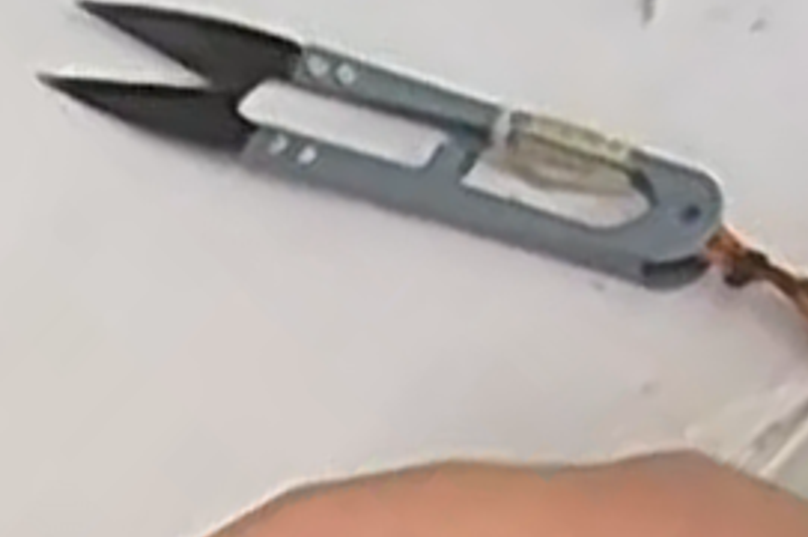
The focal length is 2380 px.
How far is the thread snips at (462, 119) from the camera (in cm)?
35.0
